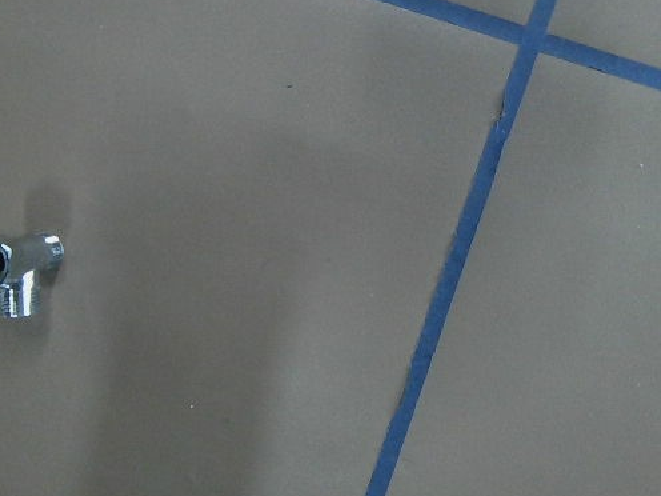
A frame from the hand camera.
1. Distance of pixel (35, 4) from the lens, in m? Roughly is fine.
Depth: 0.31m.
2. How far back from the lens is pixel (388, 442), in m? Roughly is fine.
About 0.33m.
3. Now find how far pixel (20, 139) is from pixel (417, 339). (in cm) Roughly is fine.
Best guess: 23cm.
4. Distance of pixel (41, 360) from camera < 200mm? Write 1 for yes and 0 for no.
0
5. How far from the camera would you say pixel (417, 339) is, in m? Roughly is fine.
I'd estimate 0.32m.
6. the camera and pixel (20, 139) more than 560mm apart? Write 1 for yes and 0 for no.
0
